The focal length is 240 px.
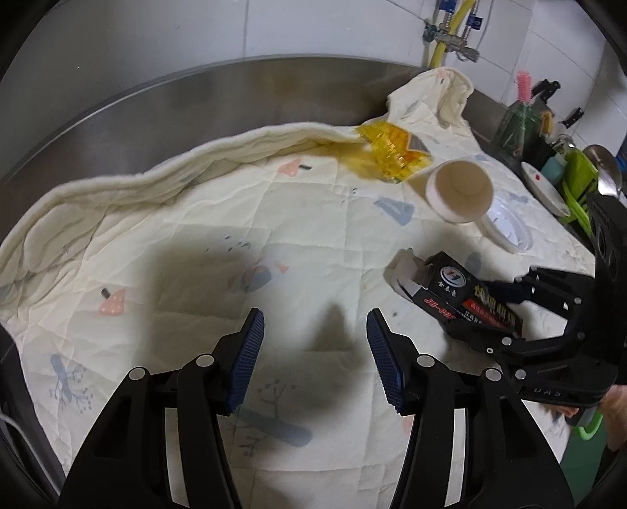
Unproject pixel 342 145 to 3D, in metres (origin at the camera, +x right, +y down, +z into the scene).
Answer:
(0.034, -0.132, 0.277)

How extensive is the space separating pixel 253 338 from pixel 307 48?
0.914 feet

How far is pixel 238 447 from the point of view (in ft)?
0.318

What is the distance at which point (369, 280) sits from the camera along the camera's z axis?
0.574 feet

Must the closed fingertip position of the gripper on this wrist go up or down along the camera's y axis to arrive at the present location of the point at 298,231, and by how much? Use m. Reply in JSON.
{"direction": "up", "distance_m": 0.052}

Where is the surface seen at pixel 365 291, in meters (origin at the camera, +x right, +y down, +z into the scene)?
(0.035, 0.027, 0.169)

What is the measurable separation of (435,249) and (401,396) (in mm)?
169

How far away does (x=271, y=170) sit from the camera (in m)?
0.228

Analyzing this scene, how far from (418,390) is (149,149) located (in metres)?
0.224

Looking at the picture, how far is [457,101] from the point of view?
13.20 inches

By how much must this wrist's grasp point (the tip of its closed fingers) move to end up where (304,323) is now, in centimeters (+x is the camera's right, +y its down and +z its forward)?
(-0.7, 1.0, 1.8)

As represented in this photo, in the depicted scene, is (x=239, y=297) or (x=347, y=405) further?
(x=239, y=297)

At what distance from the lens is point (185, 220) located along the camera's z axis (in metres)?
0.177

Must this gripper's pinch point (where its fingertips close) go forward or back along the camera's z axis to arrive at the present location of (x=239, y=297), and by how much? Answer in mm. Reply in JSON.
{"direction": "forward", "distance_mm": 21}

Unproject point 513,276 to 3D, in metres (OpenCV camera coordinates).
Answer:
(0.221, 0.026, 0.201)

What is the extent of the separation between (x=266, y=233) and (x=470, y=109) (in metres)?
0.683

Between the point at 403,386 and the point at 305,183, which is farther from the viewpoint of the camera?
the point at 305,183

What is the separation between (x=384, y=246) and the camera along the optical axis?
196 mm

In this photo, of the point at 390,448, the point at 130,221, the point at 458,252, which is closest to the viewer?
the point at 390,448

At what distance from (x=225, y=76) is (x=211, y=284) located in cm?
16.9

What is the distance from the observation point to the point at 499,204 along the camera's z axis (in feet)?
0.844

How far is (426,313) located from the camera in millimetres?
164

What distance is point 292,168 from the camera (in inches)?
9.24

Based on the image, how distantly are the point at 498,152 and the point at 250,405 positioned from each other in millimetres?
722

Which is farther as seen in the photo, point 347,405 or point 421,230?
point 421,230

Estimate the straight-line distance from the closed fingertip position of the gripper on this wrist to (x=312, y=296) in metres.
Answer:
0.031

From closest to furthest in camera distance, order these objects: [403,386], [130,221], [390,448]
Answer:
[403,386] → [390,448] → [130,221]
